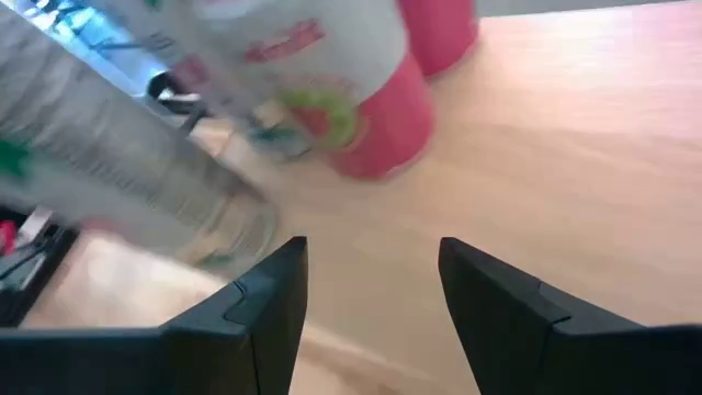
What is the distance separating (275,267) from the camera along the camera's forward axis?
8.2cm

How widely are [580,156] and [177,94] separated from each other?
2.081 feet

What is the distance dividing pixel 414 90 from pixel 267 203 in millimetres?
101

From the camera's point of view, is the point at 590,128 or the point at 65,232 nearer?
the point at 590,128

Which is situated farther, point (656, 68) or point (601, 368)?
point (656, 68)

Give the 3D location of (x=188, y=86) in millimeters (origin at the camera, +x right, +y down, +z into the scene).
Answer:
(-78, -54, 172)

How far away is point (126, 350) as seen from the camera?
3.4cm

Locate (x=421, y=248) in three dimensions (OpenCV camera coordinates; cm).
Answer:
(3.3, 2.4, 16.4)

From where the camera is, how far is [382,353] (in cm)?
15.0

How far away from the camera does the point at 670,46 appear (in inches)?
6.22

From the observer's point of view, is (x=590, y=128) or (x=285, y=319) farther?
(x=590, y=128)

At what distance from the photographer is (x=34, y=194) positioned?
0.114 m

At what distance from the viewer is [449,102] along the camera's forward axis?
0.640 feet

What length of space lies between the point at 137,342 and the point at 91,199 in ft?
0.374

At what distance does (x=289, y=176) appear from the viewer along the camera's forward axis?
8.66 inches

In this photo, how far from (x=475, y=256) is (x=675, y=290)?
0.085 metres

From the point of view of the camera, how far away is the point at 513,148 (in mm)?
167
